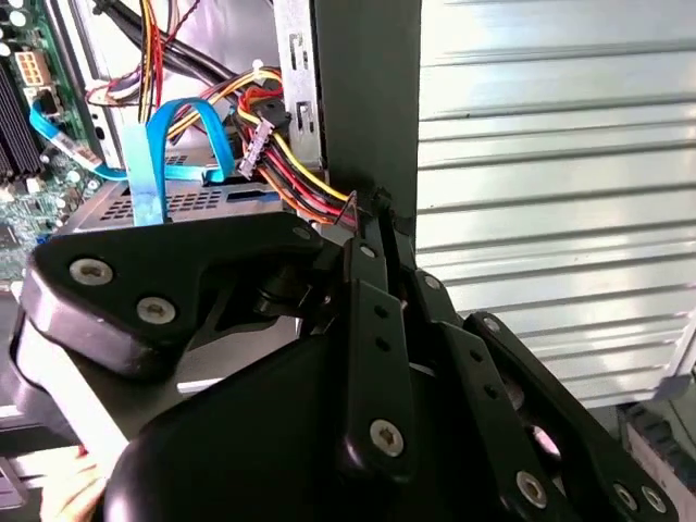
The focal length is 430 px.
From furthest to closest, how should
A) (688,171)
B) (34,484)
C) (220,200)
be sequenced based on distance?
(34,484) > (688,171) > (220,200)

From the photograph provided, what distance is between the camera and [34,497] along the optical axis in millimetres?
496

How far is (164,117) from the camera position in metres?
0.147

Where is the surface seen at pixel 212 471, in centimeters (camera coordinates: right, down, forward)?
(-1.7, 2.8, 5.6)

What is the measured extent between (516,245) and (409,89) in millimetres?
292

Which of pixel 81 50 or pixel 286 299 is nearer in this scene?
pixel 286 299

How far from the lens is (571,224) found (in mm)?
405

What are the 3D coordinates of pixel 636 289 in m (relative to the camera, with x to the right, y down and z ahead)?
(0.309, 0.033, 0.454)

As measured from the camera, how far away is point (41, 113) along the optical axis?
26.1 centimetres

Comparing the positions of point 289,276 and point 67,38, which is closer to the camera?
point 289,276

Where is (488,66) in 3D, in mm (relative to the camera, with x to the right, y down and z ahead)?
(108, -146, 324)

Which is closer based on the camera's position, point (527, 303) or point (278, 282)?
point (278, 282)

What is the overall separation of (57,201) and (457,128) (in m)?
0.311

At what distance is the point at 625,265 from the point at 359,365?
46.0cm

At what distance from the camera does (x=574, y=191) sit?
0.388 metres

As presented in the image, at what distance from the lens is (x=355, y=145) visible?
6.48 inches

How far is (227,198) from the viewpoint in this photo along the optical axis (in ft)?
0.748

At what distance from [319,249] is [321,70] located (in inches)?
2.87

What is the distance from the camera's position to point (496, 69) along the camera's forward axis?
32.6 centimetres

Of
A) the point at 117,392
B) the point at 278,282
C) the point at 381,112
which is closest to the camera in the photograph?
the point at 117,392

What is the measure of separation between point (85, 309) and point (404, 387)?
0.053 m

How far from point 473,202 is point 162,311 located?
13.64 inches

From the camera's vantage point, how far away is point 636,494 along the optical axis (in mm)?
79
